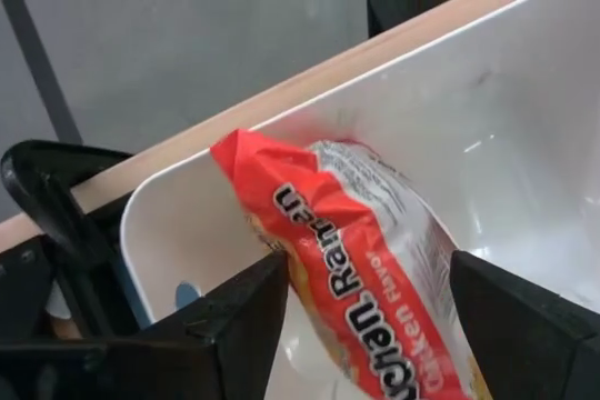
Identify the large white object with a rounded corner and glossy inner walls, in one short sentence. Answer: It is a white plastic bin.
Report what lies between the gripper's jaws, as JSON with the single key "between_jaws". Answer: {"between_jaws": "ramen packet"}
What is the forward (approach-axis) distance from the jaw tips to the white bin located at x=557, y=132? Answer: 9.0cm
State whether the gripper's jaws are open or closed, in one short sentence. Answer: The gripper's jaws are open.
